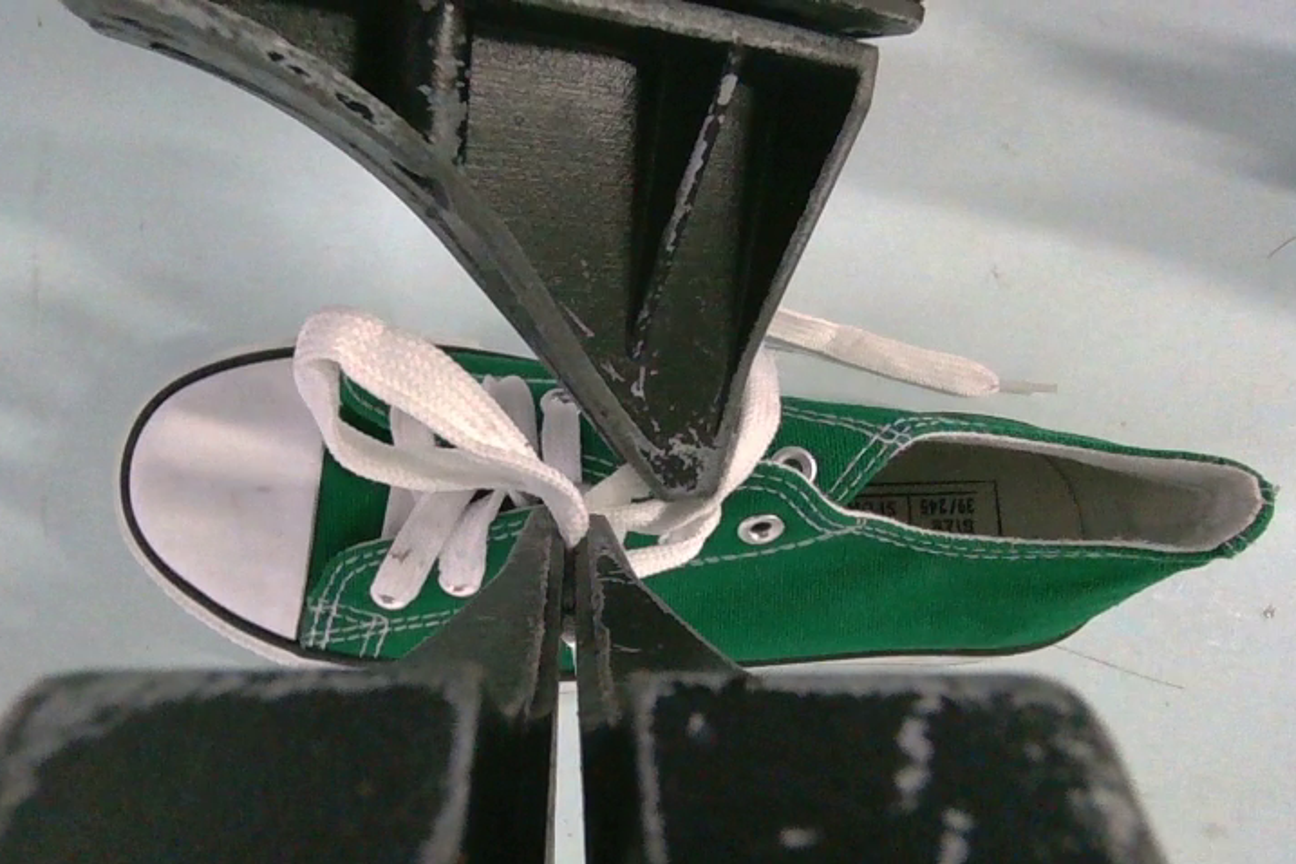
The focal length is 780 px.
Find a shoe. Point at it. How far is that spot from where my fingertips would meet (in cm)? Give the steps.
Where the fingertips would meet: at (573, 528), depth ~ 14.9 cm
Shoe: at (966, 501), depth ~ 18.8 cm
Ahead = object depth - fingertip depth = 18.8 - 14.9 = 3.9 cm
Right of the fingertips ~ 9.5 cm
Down from the fingertips ~ -0.2 cm
Distance = sqrt(ahead**2 + right**2 + down**2) = sqrt(3.9**2 + 9.5**2 + (-0.2)**2) = 10.3 cm
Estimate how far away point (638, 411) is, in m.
0.129
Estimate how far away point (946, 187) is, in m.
0.251
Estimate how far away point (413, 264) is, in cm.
23.9
